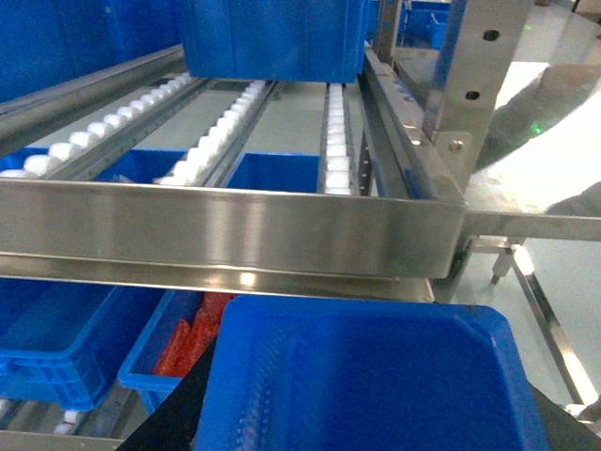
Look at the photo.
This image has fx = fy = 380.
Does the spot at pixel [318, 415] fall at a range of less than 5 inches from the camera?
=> Yes.
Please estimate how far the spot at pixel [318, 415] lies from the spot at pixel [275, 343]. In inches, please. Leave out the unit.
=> 0.6
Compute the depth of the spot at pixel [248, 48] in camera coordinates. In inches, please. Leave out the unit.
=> 25.9
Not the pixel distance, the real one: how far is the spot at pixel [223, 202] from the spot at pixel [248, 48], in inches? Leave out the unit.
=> 19.5
